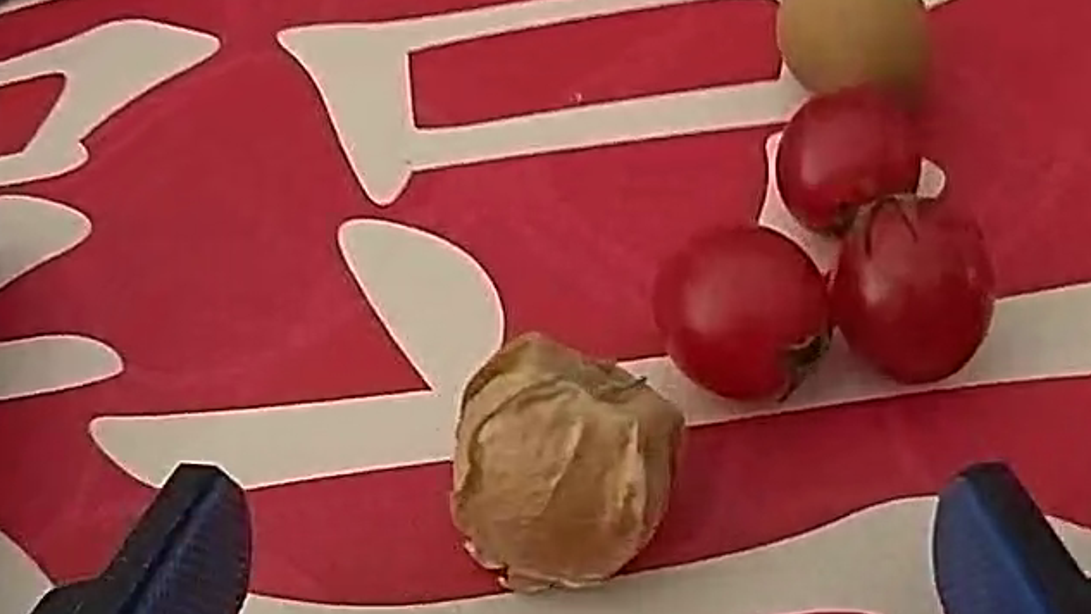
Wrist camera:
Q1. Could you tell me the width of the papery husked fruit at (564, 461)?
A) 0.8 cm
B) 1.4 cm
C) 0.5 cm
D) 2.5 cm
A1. D) 2.5 cm

